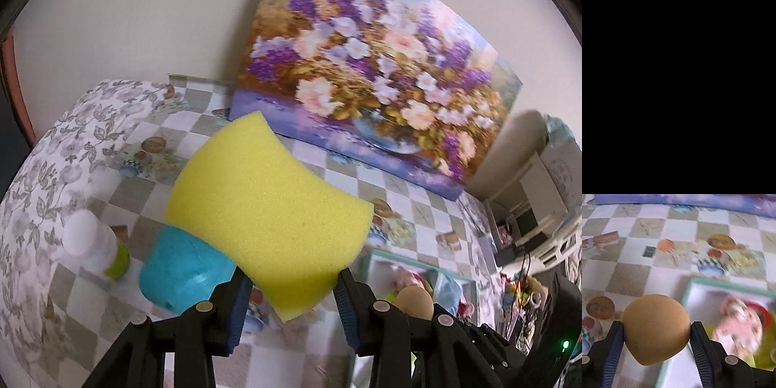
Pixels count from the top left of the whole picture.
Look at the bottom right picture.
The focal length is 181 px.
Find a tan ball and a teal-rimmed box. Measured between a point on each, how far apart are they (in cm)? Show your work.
Tan ball: pixel (656, 330), depth ≈ 11.2 cm
Teal-rimmed box: pixel (689, 285), depth ≈ 24.5 cm
Gap across the image ≈ 5.2 cm
Depth gap = 24.5 − 11.2 = 13.3 cm
Distance = √(gap across the image² + depth gap²) = √(5.2² + 13.3²) = 14.3 cm
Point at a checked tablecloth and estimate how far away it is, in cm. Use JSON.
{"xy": [622, 235], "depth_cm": 36.2}
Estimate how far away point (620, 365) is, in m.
0.228
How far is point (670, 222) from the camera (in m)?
0.361
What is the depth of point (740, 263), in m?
0.285
